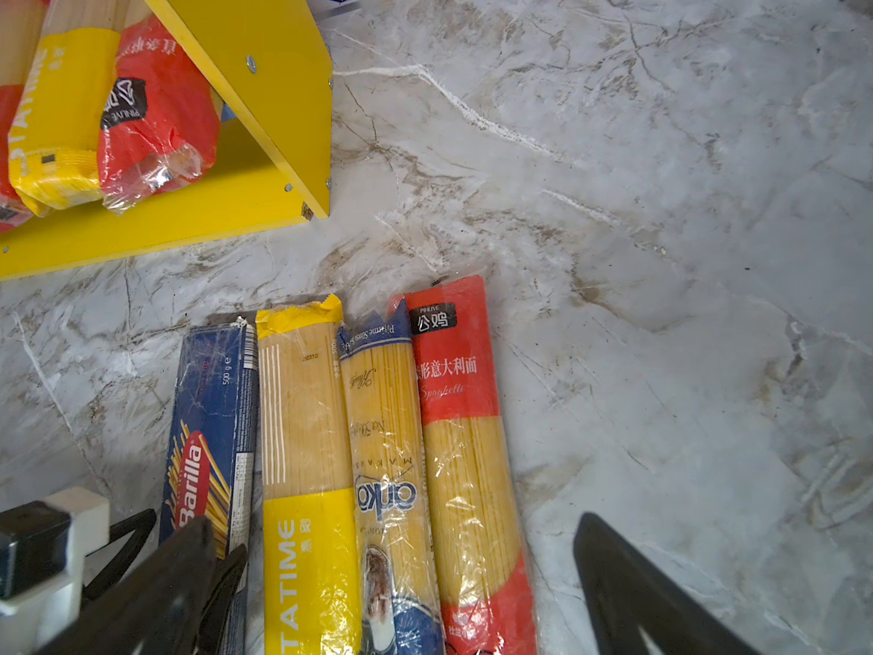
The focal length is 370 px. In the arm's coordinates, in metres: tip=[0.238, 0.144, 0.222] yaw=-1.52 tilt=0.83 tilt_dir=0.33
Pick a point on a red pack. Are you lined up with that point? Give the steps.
Red pack: at (464, 432)
Going straight down, the gripper lands at: (465, 482)
Error right in the image: about 0.002 m
Error up in the image: about 0.031 m
Image right, in the arm's axes = (cos(yaw), sin(yaw)) = (cos(-1.52), sin(-1.52)) = (0.051, -0.999)
Image up, in the arm's axes = (-sin(yaw), cos(yaw)) = (0.999, 0.051)
Move = error right * image right + error up * image up = 0.002 * (0.051, -0.999) + 0.031 * (0.999, 0.051) = (0.031, 0.000) m
New position = tip + move = (0.238, 0.144) + (0.031, 0.000) = (0.269, 0.144) m
Length of the move = sqrt(0.031^2 + 0.000^2) = 0.031 m
Lined up (within 0.02 m)? 0.031 >= 0.02, so no
